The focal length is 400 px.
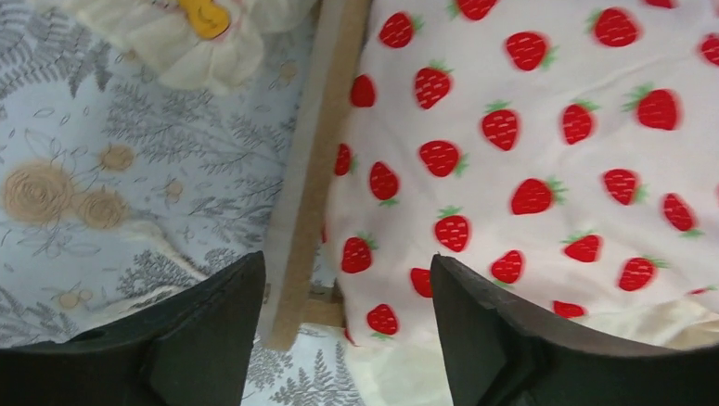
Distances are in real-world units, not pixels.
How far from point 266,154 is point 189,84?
75mm

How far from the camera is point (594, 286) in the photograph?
178mm

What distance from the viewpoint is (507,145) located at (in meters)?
0.166

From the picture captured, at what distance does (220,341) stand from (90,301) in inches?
9.39

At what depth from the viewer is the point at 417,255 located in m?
0.178

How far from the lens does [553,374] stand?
60mm

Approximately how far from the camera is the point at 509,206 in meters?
0.169

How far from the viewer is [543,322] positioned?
0.083 m

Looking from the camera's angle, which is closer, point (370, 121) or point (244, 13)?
point (370, 121)

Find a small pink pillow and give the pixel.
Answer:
(199, 26)

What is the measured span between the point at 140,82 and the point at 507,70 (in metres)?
0.263

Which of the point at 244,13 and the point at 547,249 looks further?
the point at 244,13

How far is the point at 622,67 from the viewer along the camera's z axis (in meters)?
0.161

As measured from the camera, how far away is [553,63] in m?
0.164

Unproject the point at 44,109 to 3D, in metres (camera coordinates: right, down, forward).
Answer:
(-0.223, -0.066, 0.278)

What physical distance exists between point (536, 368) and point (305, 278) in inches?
4.79

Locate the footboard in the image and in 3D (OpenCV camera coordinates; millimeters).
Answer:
[315, 173], at (-19, -13, 178)

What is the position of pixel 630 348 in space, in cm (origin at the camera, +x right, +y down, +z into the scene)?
(4.2, 2.3, 6.2)

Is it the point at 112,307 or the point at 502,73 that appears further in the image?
the point at 112,307
